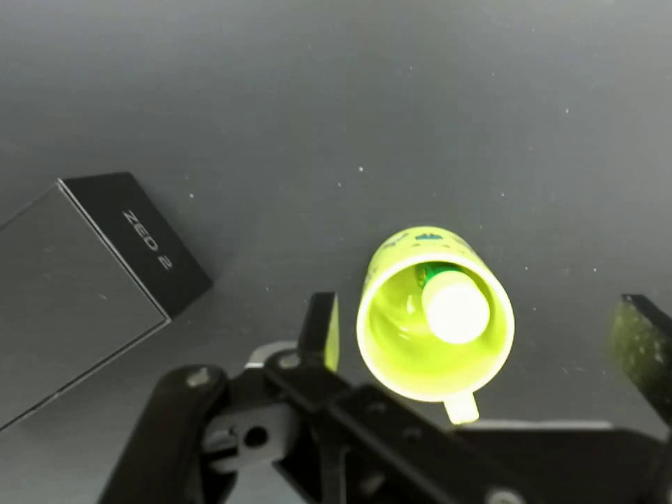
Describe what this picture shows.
A robot gripper is over a dark surface, near a yellow-green cup holding a white and green object and a black box labelled ZED 2.
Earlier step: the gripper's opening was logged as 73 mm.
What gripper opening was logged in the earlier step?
73 mm
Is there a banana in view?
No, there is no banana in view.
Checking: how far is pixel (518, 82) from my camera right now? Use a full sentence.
Relative to the camera, pixel (518, 82) sits at a depth of 33.4cm.
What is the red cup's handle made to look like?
The cup is yellow-green, not red.
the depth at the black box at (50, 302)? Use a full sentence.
The range from the camera to the black box at (50, 302) is 31.6cm.
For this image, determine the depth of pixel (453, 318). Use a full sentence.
From the viewpoint of this photo, pixel (453, 318) is 24.5cm away.
